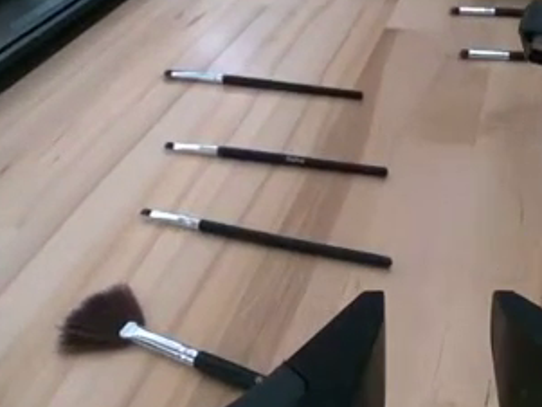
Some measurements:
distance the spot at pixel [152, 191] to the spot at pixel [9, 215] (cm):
7.6
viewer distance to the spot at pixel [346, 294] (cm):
27.1
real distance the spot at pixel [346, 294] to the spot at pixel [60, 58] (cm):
33.3
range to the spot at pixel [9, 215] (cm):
35.3
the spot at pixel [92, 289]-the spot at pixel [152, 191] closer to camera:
spot at pixel [92, 289]
